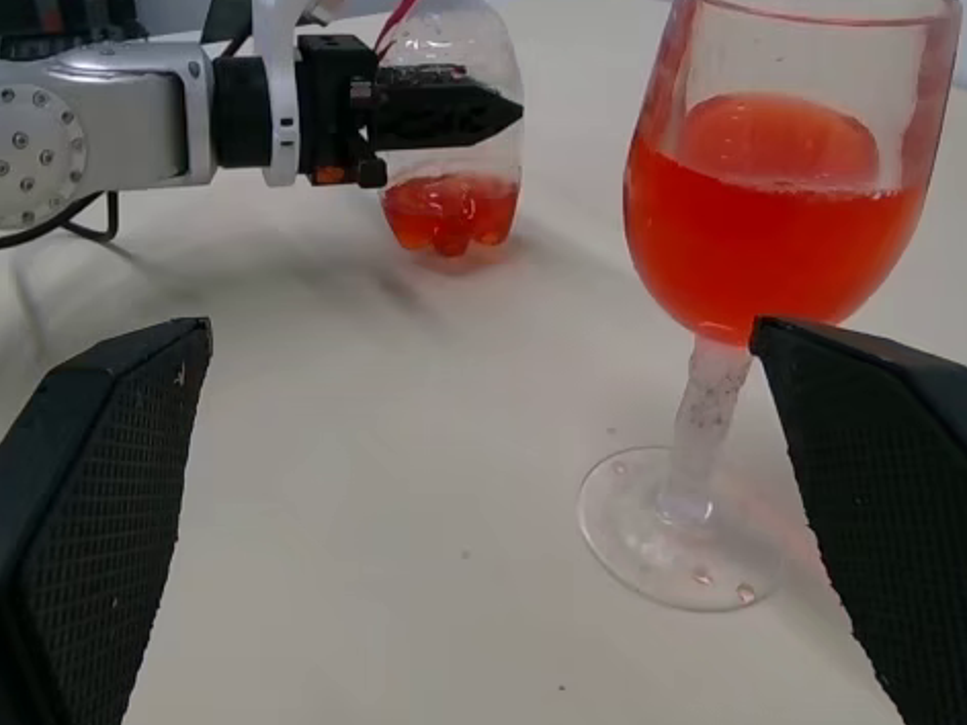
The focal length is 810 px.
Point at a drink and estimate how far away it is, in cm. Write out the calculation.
Position in the image: (767, 222)
Edge pixels: (629, 244), (876, 184)
Size in pixels = √((876 − 629)² + (244 − 184)²) = 254 px
Physical size ≈ 5.5 cm
Distance from the camera = focal length × physical size ÷ size in pixels = 810 × 5.5 ÷ 254 = 17.5 cm
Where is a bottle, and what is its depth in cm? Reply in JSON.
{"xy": [447, 197], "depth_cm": 37.7}
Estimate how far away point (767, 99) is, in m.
0.163
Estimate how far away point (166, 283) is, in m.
0.384
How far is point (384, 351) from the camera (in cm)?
34.2
